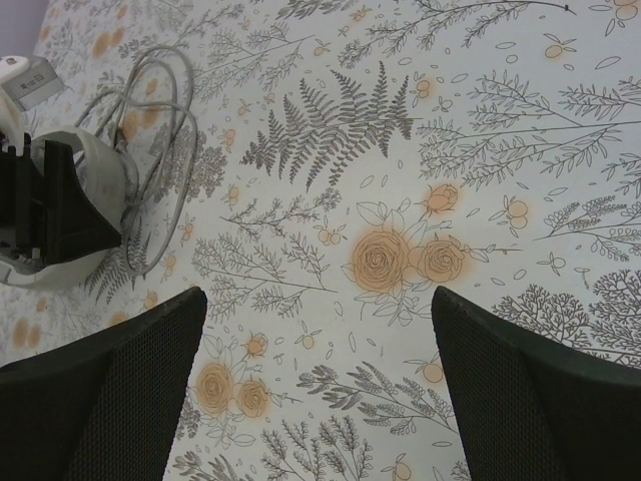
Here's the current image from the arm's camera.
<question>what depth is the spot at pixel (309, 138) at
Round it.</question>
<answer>31 centimetres</answer>
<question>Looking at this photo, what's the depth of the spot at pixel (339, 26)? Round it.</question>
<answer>32 centimetres</answer>
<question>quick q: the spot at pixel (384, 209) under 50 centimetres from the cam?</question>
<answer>yes</answer>
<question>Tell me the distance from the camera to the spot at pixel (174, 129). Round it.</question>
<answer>41 centimetres</answer>
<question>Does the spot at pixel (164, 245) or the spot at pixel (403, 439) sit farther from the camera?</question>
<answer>the spot at pixel (164, 245)</answer>
